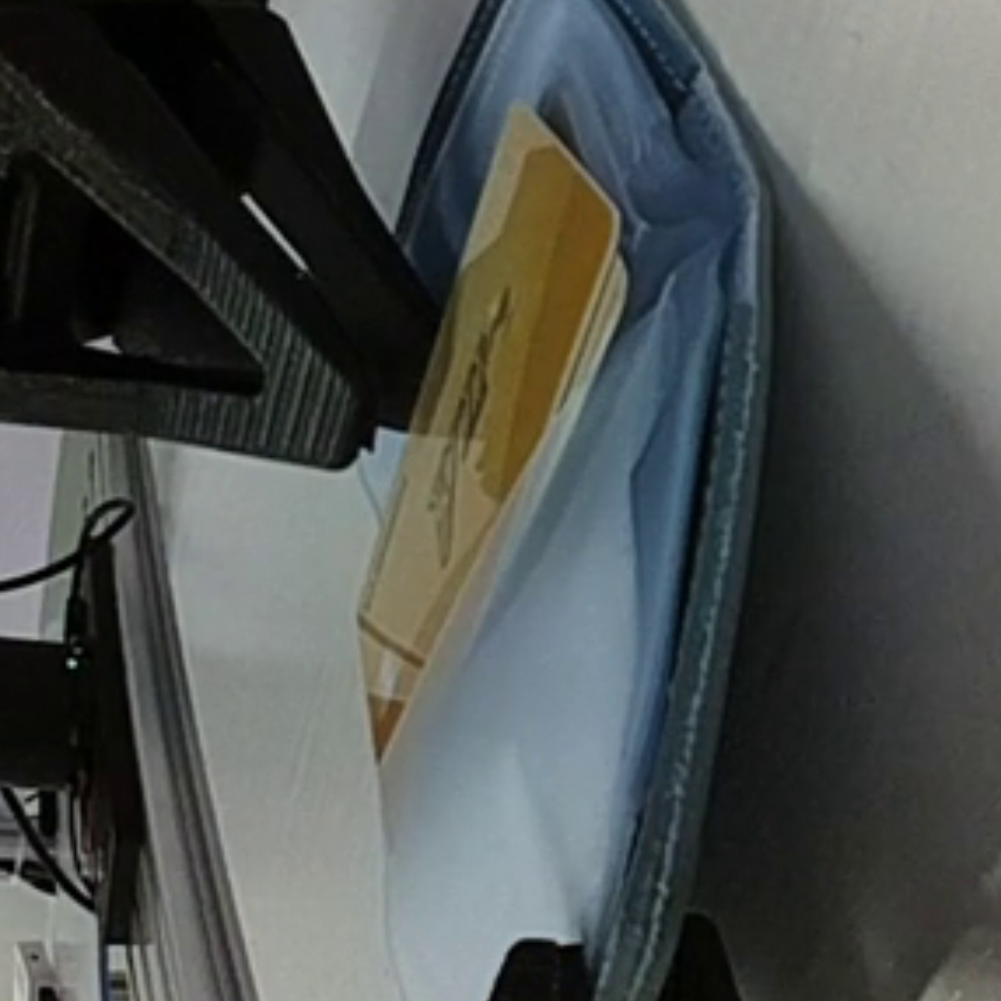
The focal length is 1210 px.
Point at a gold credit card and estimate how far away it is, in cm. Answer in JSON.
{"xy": [533, 306], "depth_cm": 13.3}
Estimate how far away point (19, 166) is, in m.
0.158
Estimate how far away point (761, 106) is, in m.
0.127
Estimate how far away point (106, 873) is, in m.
0.390
